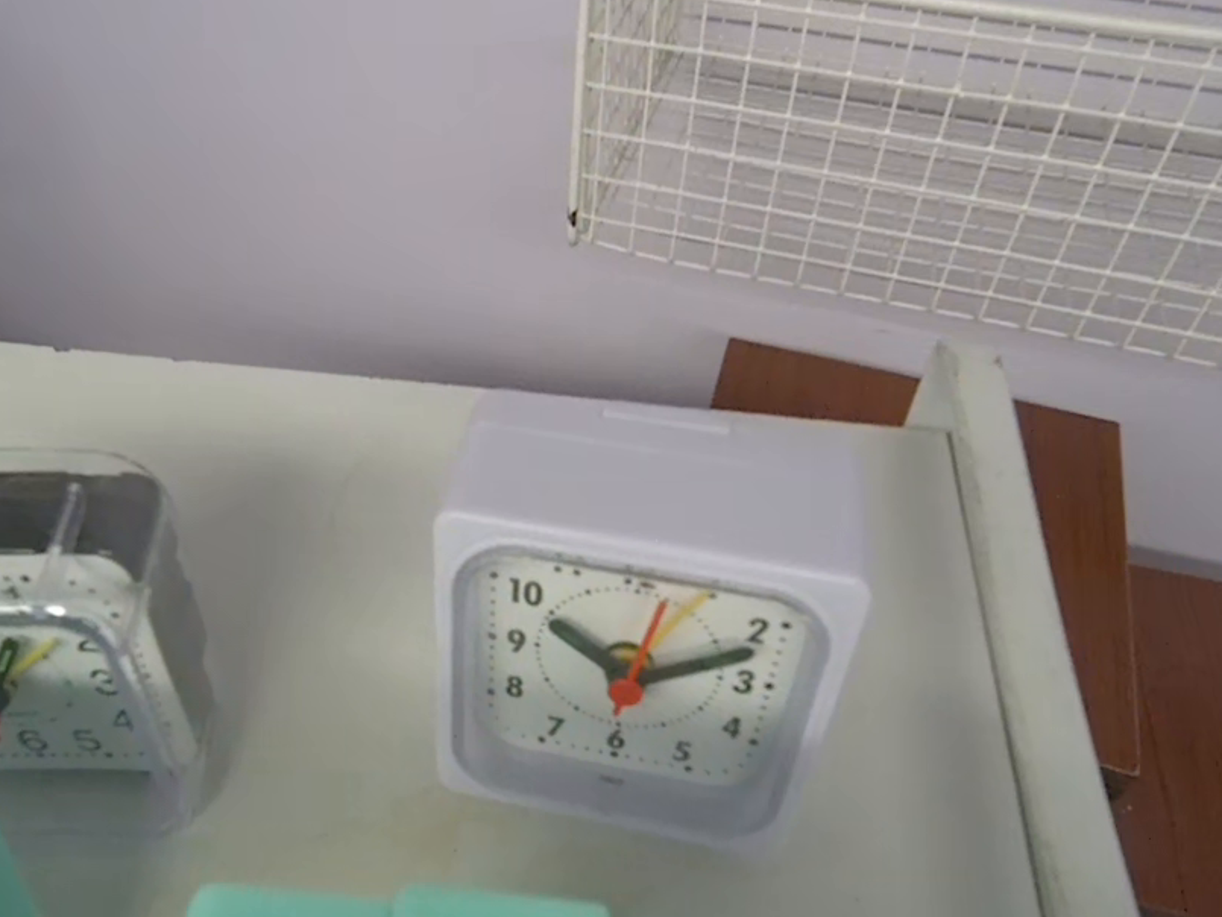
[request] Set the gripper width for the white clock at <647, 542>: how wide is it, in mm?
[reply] For the white clock at <647, 542>, the width is 59 millimetres.
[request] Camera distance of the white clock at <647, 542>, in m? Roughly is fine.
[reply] The z-distance from the camera to the white clock at <647, 542> is 0.14 metres.
